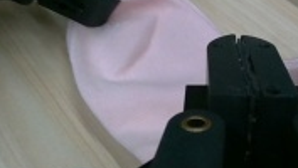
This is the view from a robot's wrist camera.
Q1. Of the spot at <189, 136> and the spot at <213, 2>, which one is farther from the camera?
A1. the spot at <213, 2>

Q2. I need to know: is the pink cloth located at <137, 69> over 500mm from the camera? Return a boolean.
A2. false

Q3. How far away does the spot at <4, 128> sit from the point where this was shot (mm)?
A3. around 204mm

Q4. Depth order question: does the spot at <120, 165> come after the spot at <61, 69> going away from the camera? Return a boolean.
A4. false

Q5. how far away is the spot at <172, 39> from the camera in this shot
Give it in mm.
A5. around 206mm

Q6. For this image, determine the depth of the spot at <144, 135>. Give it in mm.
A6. around 183mm

